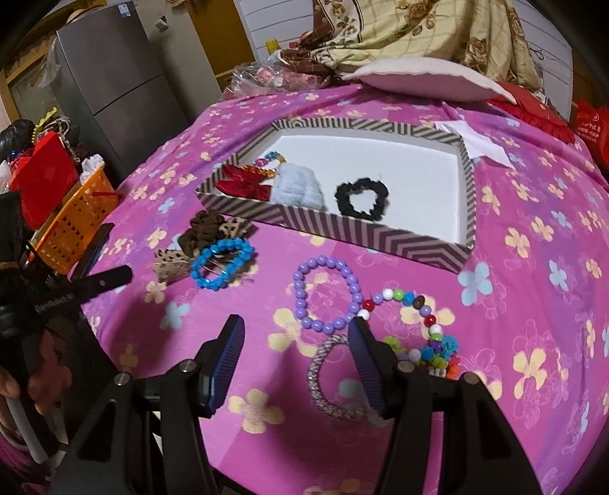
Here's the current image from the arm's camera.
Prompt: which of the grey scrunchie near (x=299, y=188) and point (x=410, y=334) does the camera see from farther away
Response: the grey scrunchie near (x=299, y=188)

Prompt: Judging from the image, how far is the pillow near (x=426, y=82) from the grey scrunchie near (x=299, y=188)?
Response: 46.6 cm

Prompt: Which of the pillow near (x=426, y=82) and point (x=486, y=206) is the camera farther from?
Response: the pillow near (x=426, y=82)

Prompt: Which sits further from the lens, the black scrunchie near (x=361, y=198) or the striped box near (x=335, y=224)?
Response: the black scrunchie

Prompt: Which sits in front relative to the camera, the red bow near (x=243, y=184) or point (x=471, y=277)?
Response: point (x=471, y=277)

